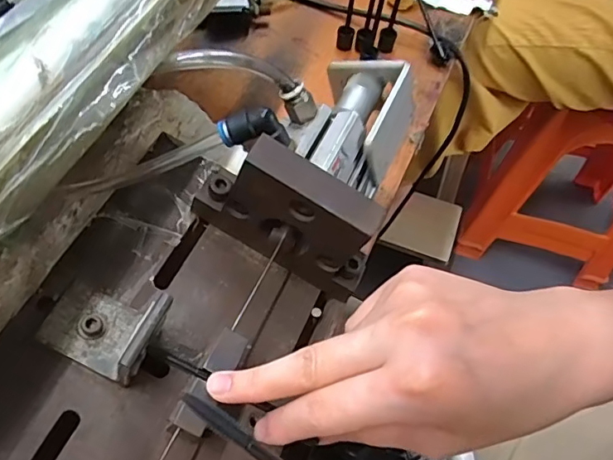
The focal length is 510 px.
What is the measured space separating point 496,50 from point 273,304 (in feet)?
1.777

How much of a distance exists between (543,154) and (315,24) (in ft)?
2.056

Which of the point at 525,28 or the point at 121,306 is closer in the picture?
the point at 121,306

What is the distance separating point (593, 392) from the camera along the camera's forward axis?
20.3cm

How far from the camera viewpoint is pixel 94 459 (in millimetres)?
220

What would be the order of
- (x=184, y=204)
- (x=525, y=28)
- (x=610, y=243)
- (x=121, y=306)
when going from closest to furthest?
(x=121, y=306)
(x=184, y=204)
(x=525, y=28)
(x=610, y=243)

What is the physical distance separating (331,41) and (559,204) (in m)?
1.086

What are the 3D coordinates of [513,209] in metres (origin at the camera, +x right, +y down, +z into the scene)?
(0.428, -0.040, 1.095)

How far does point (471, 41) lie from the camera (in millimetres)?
662

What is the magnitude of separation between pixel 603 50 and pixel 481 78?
149mm

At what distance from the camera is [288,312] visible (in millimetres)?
290

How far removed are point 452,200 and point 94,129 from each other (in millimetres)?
982

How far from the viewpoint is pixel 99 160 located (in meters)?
0.308

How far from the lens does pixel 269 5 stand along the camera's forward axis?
492 millimetres

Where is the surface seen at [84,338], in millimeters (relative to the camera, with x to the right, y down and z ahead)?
(-107, 52, 238)

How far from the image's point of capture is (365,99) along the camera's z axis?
331mm

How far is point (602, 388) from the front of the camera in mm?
204

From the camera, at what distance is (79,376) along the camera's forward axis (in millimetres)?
235

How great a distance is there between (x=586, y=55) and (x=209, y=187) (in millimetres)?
630

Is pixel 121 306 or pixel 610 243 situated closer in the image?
pixel 121 306

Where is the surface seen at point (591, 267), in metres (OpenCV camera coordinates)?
(0.620, 0.085, 1.151)

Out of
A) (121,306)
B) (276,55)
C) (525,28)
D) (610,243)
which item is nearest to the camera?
(121,306)

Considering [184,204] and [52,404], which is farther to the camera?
[184,204]
